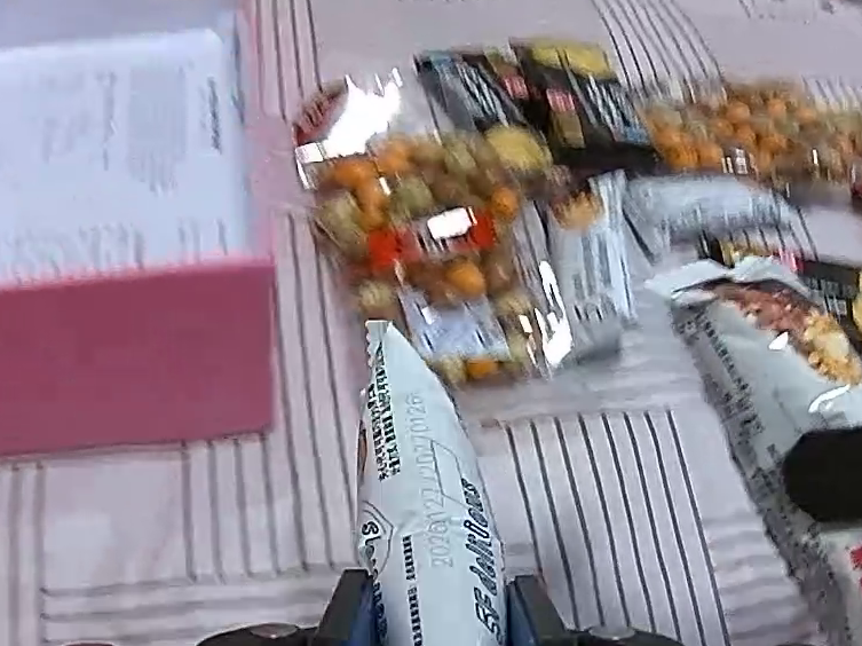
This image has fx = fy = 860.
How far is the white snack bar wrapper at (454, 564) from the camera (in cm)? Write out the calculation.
Physical size ≈ 2.3 cm
Edge pixels: (374, 583), (503, 553)
Apparent size = √((503 − 374)² + (583 − 553)²) = 132 px
Depth = focal length × physical size ÷ apparent size = 860 × 2.3 ÷ 132 = 15.0 cm
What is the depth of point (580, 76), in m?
0.46
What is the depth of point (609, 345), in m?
0.39
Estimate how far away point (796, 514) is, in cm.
16.7
